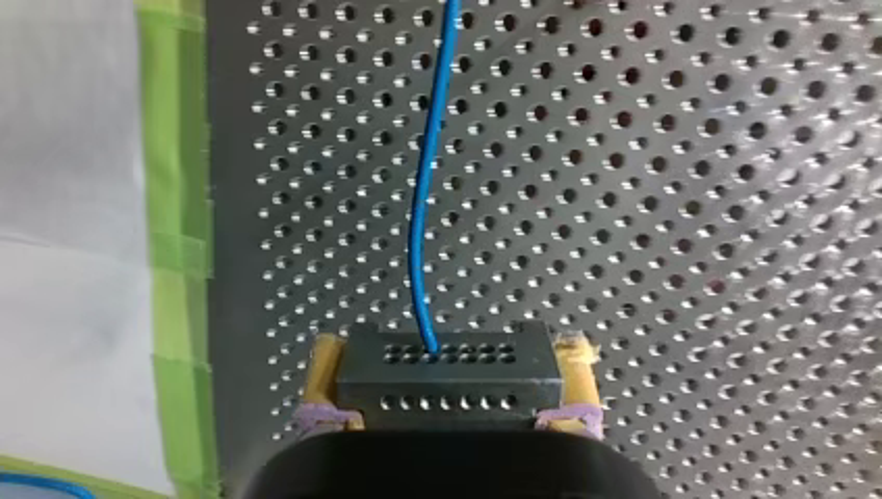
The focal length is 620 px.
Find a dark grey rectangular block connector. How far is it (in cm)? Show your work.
Position in the image: (481, 385)
Endpoints: (337, 378), (558, 375)
Size in pixels = sqrt((558 - 337)**2 + (378 - 375)**2) = 221 px
Physical size ~ 3.9 cm
Distance from the camera = focal length * physical size / size in pixels = 620 * 3.9 / 221 = 10.9 cm
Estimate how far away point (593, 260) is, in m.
0.33
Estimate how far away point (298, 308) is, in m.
0.38
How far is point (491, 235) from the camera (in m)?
0.34
